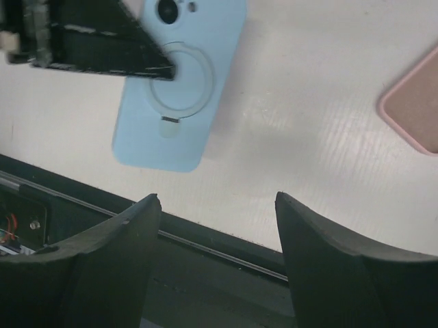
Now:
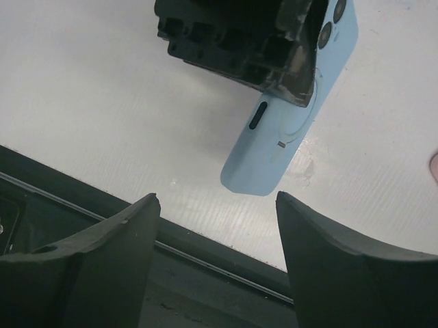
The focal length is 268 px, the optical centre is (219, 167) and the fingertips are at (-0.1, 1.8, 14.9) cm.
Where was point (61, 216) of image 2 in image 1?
[76, 212]
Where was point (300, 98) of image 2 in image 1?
[148, 73]
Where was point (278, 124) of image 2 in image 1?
[148, 100]
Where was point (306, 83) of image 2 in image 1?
[152, 57]
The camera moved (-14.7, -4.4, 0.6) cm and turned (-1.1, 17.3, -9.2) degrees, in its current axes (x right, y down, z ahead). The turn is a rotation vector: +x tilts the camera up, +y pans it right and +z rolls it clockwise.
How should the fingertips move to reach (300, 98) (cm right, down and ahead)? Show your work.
Match in image 1: (148, 73)
Lens distortion: small
With the camera's turn undone = (148, 73) rotated by (1.1, -17.3, 9.2) degrees = (70, 36)
Disparity in x = 70 - 300 = -230 px
Pixels from centre = 70 - 219 = -149 px
Depth = (focal length * move right - pixels from centre * move ahead) / disparity = (268 * (-14.7) - (-149) * 0.6) / (-230) = (-3939.6 - (-89.4)) / (-230) = -3850.2 / (-230) = 16.7 cm
Right of the camera = (x - centre x) * depth / focal length = (300 - 219) * 16.7 / 268 = 5.0 cm
Down from the camera = (y - centre y) * depth / focal length = (98 - 167) * 16.7 / 268 = -4.3 cm
From the fingertips = (right, down, depth) - fingertips = (5.0, -4.3, 16.7) - (-0.1, 1.8, 14.9) = (5.1, -6.1, 1.8) cm
Would the fingertips close on that exact spot? no
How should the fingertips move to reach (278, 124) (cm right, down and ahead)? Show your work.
Match in image 1: (148, 100)
Lens distortion: small
With the camera's turn undone = (148, 100) rotated by (1.1, -17.3, 9.2) degrees = (65, 66)
Disparity in x = 65 - 278 = -213 px
Pixels from centre = 65 - 219 = -154 px
Depth = (focal length * move right - pixels from centre * move ahead) / disparity = (268 * (-14.7) - (-154) * 0.6) / (-213) = (-3939.6 - (-92.4)) / (-213) = -3847.2 / (-213) = 18.1 cm
Right of the camera = (x - centre x) * depth / focal length = (278 - 219) * 18.1 / 268 = 4.0 cm
Down from the camera = (y - centre y) * depth / focal length = (124 - 167) * 18.1 / 268 = -2.9 cm
From the fingertips = (right, down, depth) - fingertips = (4.0, -2.9, 18.1) - (-0.1, 1.8, 14.9) = (4.1, -4.7, 3.2) cm
Would the fingertips close on that exact spot? no
